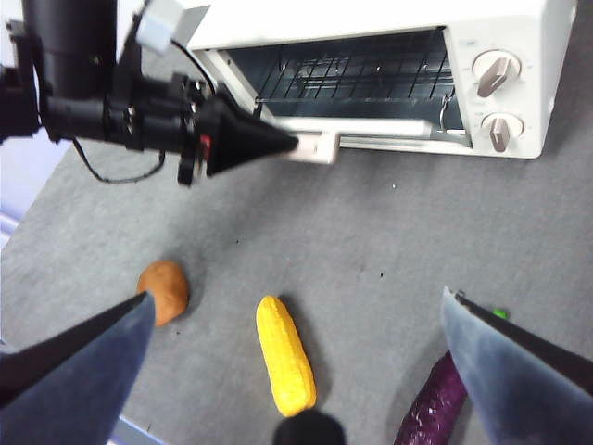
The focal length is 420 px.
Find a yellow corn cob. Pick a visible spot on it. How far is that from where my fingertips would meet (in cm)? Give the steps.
Where the fingertips would meet: pixel (303, 301), depth: about 13.4 cm
Yellow corn cob: pixel (287, 362), depth: about 42.4 cm
Forward = object depth - fingertip depth = 42.4 - 13.4 = 29.0 cm
Right of the fingertips: about -1.6 cm
Down from the fingertips: about 11.7 cm
Distance = sqrt(forward^2 + right^2 + down^2) = sqrt(29.0^2 + (-1.6)^2 + 11.7^2) = 31.3 cm
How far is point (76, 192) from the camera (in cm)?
81.0
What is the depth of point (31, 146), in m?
1.387
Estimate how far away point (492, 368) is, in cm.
10.5
